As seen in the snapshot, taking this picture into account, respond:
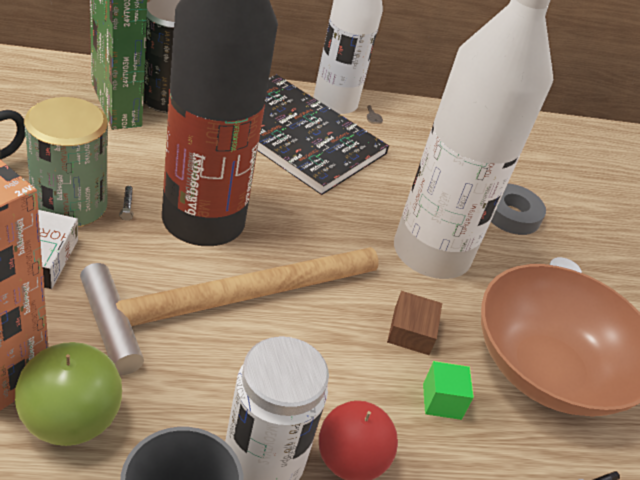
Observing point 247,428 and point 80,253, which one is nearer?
point 247,428

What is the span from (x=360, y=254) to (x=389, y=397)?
0.516 feet

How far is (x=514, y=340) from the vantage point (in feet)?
2.559

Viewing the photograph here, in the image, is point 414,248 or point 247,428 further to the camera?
point 414,248

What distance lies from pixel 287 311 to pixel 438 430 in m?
0.180

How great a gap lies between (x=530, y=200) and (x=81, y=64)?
22.79 inches

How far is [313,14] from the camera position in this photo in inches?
45.21

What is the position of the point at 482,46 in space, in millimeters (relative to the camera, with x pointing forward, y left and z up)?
(681, -140, 167)

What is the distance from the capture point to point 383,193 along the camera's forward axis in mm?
919

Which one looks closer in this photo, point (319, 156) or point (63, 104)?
point (63, 104)

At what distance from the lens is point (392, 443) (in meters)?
0.615

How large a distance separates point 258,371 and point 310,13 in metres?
0.731

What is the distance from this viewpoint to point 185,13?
0.652 meters

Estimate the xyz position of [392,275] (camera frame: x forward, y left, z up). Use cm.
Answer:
(82.2, -7.5, -3.7)

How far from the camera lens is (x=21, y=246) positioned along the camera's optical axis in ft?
1.765

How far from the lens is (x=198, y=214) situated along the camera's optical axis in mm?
772

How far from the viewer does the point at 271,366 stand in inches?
21.84
